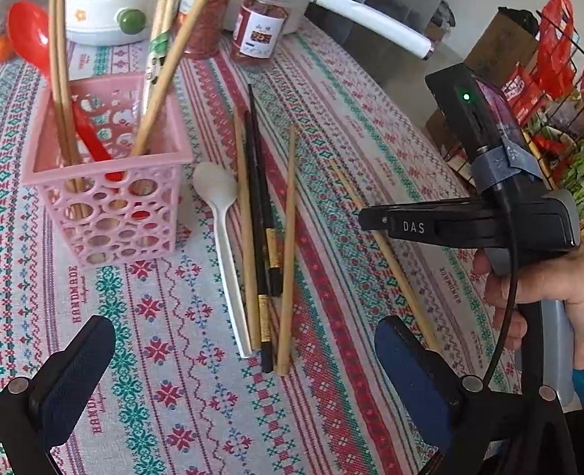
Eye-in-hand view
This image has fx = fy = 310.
In terms of distance from the camera, by what margin does pixel (118, 36) exceed the red spoon @ (29, 30)? In centimeters, please. A rough figure will do.
18 centimeters
How far apart are the red spoon @ (29, 30) and the white plastic spoon @ (221, 211) in real space, point to point? In centimeters, please. A rough figure will do.
18 centimeters
Judging from the image, how far is the pink perforated basket @ (114, 201) from pixel (288, 425)? In centimeters, please. A rough figure will do.
17 centimeters
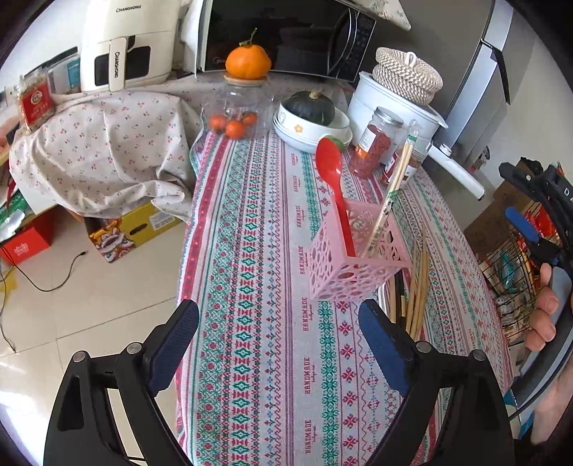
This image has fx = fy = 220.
In terms of distance from the camera, by what margin does the red plastic spoon @ (337, 186) exceed the pink lattice utensil holder @ (352, 261)? In centimeters, please. A rough figure will do.
3 centimeters
How far apart are the patterned tablecloth @ (258, 323) and the red plastic spoon @ (337, 186) in real space, point to point? In centimeters, please. A rough figure will do.
16 centimeters
Judging from the image, how far is the pink lattice utensil holder @ (352, 261) from pixel (131, 106)? In centimeters, please. A rough figure will do.
49 centimeters
